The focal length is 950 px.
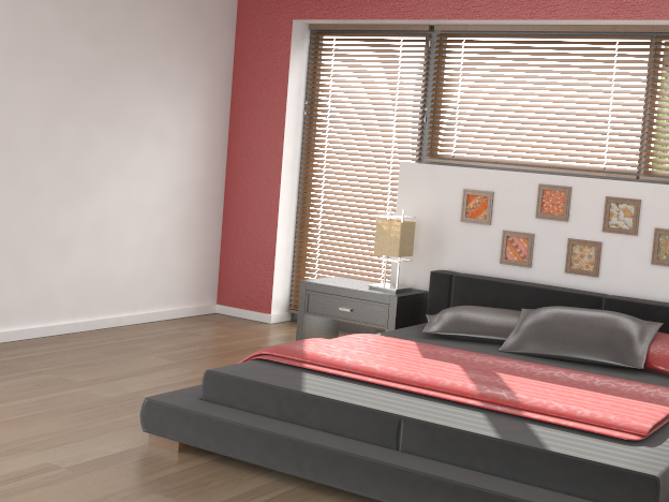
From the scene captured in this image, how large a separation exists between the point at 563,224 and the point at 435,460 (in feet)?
8.07

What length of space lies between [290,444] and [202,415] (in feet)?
1.39

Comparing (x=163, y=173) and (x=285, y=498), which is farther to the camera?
(x=163, y=173)

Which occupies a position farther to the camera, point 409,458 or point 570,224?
point 570,224

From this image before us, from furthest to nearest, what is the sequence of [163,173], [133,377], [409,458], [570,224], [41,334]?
[163,173] > [41,334] > [570,224] > [133,377] > [409,458]

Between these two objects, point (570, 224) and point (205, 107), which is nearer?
point (570, 224)

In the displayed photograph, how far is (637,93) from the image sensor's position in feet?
17.6

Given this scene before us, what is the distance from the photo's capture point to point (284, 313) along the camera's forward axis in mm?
6817

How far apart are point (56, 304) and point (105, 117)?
45.9 inches

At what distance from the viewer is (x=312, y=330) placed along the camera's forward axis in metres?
5.98

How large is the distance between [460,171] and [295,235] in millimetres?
1526

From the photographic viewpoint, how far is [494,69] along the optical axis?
19.3 ft

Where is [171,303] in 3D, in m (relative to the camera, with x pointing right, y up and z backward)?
(-1.11, -0.35, -6.61)

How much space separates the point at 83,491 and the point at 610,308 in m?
2.95

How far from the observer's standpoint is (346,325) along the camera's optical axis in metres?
6.62

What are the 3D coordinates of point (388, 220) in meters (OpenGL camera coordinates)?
(0.34, 0.19, -5.85)

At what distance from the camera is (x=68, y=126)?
573cm

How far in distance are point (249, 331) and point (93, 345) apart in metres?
1.11

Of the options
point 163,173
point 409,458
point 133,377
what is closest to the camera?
point 409,458

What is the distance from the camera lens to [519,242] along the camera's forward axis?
5527 mm

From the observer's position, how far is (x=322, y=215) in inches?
263

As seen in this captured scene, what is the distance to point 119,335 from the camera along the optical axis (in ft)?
19.5

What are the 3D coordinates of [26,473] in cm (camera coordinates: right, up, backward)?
(-108, -78, -345)
